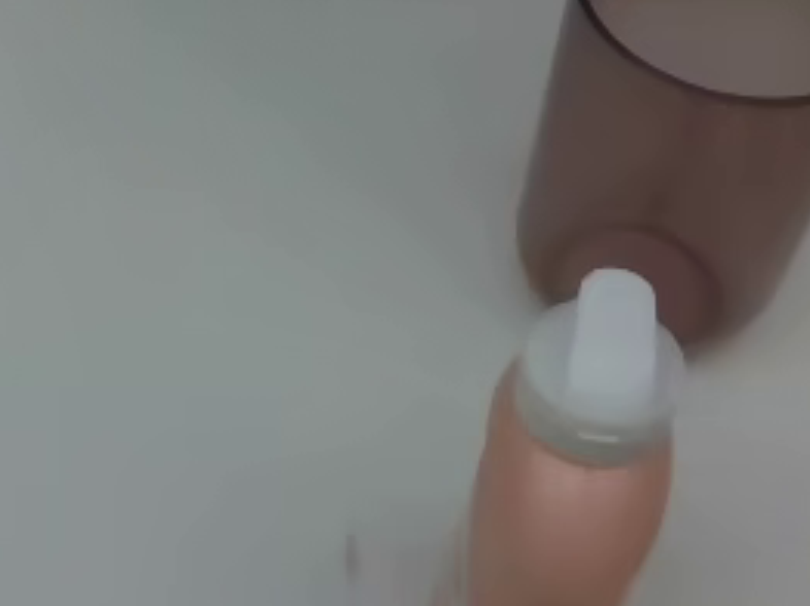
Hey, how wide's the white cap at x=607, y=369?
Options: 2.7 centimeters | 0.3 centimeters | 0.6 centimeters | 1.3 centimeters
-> 2.7 centimeters
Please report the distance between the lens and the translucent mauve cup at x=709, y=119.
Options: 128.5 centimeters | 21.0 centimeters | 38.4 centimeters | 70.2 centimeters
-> 38.4 centimeters
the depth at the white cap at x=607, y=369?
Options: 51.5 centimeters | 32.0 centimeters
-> 32.0 centimeters
